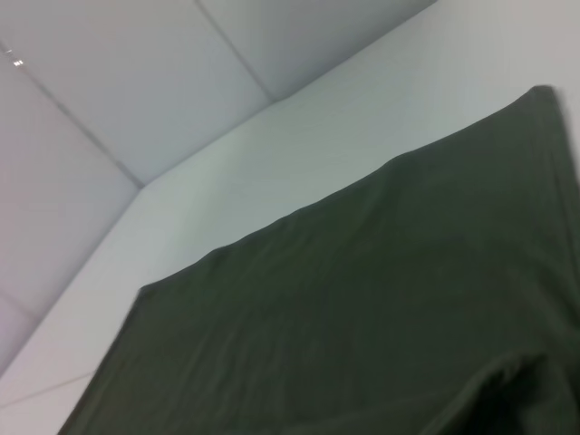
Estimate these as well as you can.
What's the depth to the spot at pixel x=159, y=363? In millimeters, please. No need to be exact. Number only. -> 536
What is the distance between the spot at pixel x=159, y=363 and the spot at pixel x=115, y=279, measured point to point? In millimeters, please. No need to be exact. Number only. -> 352
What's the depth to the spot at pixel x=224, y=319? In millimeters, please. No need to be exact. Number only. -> 517
